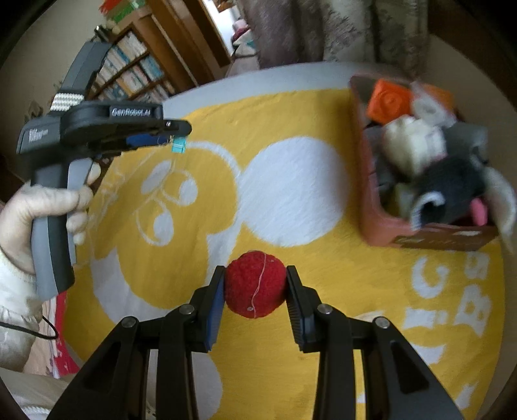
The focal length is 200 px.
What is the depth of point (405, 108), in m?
0.136
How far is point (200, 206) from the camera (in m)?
0.250
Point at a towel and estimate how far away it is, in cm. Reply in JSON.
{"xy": [291, 181], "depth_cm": 22.6}
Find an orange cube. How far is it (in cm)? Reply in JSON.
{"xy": [389, 100], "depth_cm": 14.9}
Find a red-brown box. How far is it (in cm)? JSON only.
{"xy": [368, 194], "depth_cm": 14.3}
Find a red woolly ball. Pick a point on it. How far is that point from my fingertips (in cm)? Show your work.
Where the fingertips would meet: pixel (256, 275), depth ≈ 12.9 cm
Red woolly ball: pixel (255, 286), depth ≈ 9.4 cm
Forward = object depth - fingertip depth = 9.4 - 12.9 = -3.5 cm
Right of the fingertips ≈ -0.1 cm
Down from the fingertips ≈ -0.4 cm
Straight-line distance = √(forward² + right² + down²) = √((-3.5)² + (-0.1)² + (-0.4)²) = 3.5 cm
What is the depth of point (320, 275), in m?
0.171
